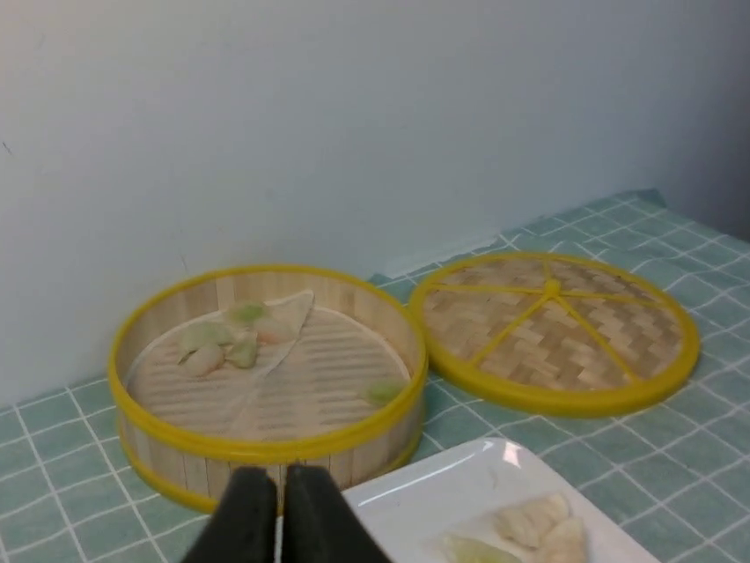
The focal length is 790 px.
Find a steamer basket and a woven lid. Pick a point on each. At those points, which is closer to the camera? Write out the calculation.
Steamer basket: pixel (312, 425), depth: about 60.3 cm
Woven lid: pixel (558, 336), depth: about 71.2 cm
Depths: 60.3 < 71.2
Closer to the camera: steamer basket
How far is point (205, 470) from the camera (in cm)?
56.0
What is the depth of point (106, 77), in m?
0.597
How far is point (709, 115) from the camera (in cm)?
101.7
